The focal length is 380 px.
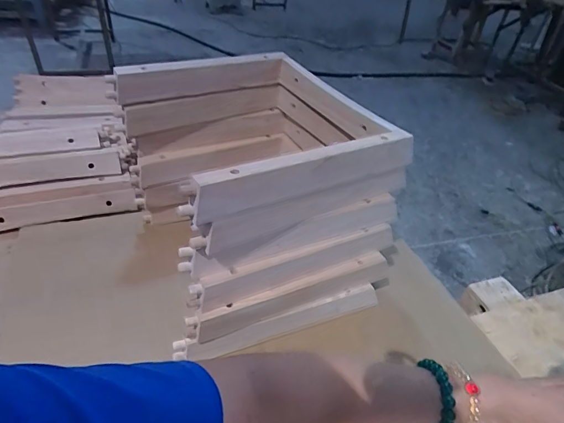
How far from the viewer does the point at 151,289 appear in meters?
0.584

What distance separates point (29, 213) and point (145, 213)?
0.581 feet

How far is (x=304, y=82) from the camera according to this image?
60.6 centimetres

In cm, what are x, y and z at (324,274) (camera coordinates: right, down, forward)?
(5.6, 8.3, 50.6)

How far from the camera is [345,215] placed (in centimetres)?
48.4

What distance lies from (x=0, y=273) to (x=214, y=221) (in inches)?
15.93

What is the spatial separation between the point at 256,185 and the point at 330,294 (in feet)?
0.737

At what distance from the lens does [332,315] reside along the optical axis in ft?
1.810

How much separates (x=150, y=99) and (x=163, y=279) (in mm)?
269

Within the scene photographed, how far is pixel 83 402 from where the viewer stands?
20.1 centimetres

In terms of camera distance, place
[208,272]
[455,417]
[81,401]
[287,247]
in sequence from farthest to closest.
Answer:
[287,247]
[208,272]
[455,417]
[81,401]

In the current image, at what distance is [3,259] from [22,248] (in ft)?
0.096

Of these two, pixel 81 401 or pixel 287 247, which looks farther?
pixel 287 247

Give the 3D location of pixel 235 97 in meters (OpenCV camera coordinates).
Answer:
(-0.077, -0.189, 0.630)

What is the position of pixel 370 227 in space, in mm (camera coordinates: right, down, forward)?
(120, 21, 516)

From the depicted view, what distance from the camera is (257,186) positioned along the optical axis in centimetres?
37.0

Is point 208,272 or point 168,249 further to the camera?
point 168,249

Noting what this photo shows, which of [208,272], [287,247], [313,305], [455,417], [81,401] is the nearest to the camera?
[81,401]

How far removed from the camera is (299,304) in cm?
50.2

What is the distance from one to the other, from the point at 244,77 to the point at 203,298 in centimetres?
36.5

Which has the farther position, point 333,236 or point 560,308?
point 560,308

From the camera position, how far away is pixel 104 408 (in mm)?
207

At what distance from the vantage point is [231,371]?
0.933 ft
